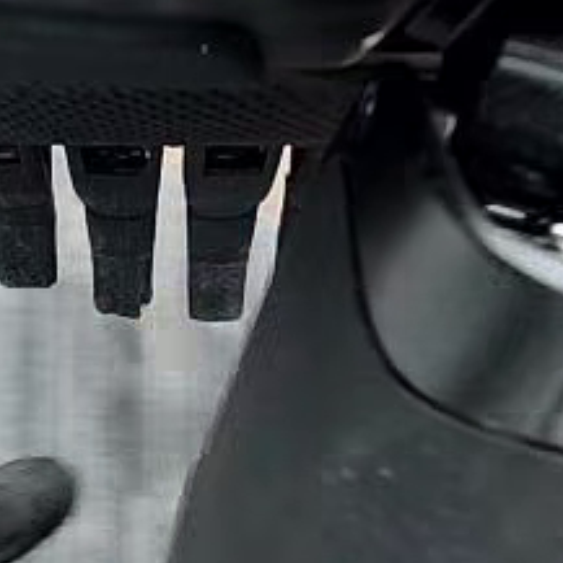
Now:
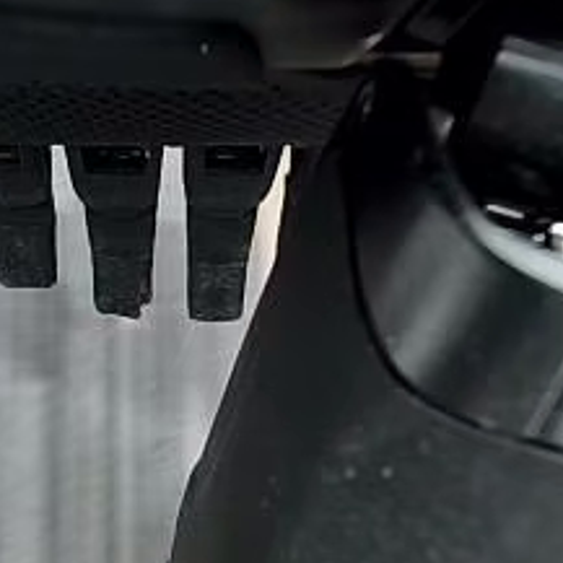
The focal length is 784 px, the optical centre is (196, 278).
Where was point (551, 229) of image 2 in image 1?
on the gripper
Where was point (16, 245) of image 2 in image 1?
on the gripper
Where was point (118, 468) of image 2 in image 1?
out of view
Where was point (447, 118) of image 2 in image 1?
on the gripper
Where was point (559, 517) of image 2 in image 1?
on the gripper
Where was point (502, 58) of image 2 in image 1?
on the gripper
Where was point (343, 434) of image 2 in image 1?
on the gripper
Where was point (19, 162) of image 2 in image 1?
on the gripper
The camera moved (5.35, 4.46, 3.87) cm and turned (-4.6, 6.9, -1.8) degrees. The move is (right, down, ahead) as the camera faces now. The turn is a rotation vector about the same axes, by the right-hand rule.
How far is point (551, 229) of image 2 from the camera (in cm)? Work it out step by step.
In image 1: it moves with the camera, so can't triangulate
Depth: about 5.7 cm
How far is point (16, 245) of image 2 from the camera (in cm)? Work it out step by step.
In image 1: it moves with the camera, so can't triangulate
Depth: about 17.4 cm
